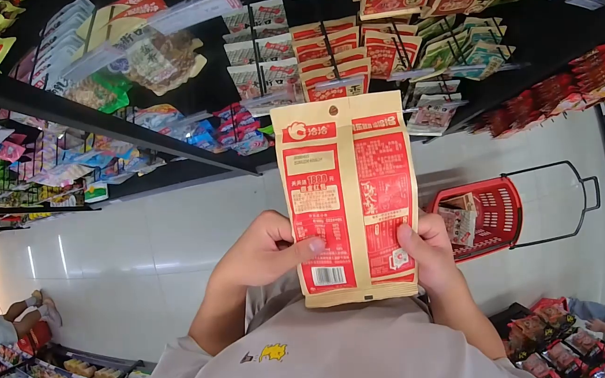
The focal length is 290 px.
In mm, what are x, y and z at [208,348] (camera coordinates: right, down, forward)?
(-136, 226, 349)

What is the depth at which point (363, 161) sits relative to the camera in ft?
0.898

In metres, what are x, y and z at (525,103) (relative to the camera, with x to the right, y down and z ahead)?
(0.697, -0.269, 0.676)

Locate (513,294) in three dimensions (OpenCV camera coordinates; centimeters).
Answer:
(150.0, 77.3, 155.0)

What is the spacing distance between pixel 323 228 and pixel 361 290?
0.301 ft

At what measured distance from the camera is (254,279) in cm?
30.4

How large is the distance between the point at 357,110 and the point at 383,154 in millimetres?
53

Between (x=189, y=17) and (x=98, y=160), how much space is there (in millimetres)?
854

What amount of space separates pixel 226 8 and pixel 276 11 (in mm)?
510

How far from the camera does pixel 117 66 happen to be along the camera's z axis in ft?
1.345

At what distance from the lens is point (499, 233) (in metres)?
1.199

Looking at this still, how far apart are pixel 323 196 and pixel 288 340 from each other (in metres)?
0.155

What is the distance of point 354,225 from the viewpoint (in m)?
0.282

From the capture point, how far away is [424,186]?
1.509 meters

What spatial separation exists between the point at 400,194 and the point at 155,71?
478 mm

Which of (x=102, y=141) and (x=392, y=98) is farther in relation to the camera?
(x=102, y=141)

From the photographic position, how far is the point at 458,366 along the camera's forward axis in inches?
8.13

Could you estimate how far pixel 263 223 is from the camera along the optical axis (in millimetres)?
306

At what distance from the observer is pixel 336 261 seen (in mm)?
298
